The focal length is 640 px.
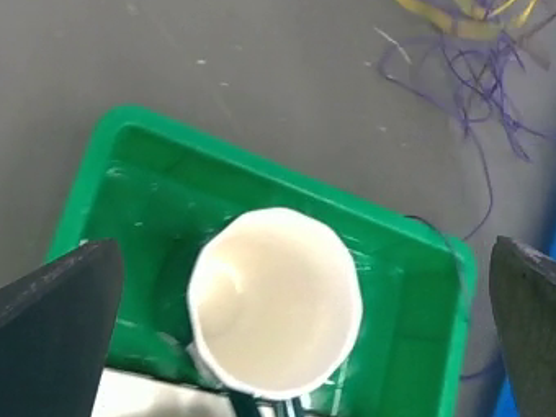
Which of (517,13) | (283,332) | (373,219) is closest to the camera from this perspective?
(283,332)

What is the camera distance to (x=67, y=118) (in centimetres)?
37.4

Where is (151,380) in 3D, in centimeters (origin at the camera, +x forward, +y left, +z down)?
(35.3, 6.9, 9.3)

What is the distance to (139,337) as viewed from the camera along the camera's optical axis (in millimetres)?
370

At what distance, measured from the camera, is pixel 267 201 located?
0.39m

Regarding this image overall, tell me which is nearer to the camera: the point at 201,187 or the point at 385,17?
the point at 201,187

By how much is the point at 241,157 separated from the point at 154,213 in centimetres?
7.1

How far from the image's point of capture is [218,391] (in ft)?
1.21

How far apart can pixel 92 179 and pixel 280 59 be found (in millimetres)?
180

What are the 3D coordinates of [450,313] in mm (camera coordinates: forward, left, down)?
(398, -107, 65)

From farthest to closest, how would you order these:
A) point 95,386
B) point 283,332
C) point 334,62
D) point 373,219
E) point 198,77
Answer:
point 334,62 > point 198,77 > point 373,219 > point 283,332 > point 95,386

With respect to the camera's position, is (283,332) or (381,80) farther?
(381,80)

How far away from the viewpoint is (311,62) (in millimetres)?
450

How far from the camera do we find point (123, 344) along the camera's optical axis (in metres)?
0.37

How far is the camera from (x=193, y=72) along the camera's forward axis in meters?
0.41

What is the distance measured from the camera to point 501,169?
51.0 cm

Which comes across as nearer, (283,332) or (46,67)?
(283,332)

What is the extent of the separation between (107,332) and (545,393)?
0.09 m

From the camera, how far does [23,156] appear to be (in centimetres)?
36.1

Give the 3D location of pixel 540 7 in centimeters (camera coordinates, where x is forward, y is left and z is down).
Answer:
(56.2, -23.8, -18.2)

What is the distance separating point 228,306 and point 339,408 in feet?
0.54

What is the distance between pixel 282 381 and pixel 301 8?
27.7cm

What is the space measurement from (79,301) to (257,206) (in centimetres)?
27.5
